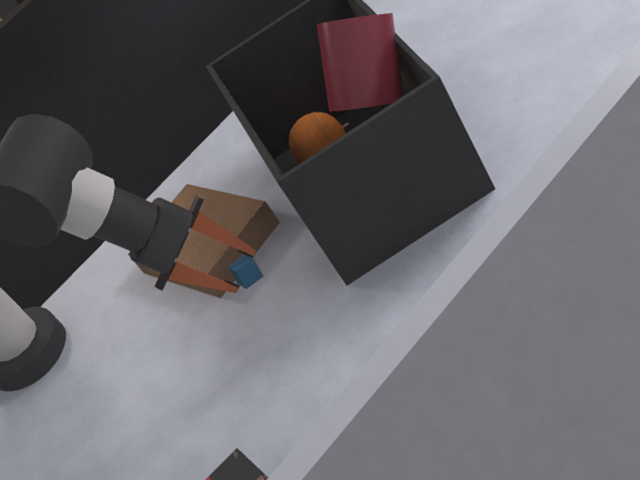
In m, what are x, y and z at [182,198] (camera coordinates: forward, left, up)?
(1.448, 0.179, 0.054)

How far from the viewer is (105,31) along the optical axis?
63.63 inches

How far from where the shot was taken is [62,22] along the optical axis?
1570mm

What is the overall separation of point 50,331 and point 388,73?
53.8 cm

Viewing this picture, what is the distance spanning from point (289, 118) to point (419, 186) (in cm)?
30.3

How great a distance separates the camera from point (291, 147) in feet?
4.52

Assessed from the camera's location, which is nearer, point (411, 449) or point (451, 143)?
point (411, 449)

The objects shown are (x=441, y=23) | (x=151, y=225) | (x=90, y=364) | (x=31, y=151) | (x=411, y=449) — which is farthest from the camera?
(x=441, y=23)

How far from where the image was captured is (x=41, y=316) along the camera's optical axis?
4.661 feet

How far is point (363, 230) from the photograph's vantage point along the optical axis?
1.22 metres

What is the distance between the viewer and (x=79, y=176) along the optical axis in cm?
106.4

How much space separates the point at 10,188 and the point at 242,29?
82.9cm

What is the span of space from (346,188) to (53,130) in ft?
1.02

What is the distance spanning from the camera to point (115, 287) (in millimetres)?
1452

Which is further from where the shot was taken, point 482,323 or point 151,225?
point 151,225

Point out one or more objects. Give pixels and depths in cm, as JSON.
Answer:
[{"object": "block", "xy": [245, 271], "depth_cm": 117.9}]

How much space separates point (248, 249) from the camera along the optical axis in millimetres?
1186

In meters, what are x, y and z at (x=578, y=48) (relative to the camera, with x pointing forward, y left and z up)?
(1.353, -0.315, 0.233)
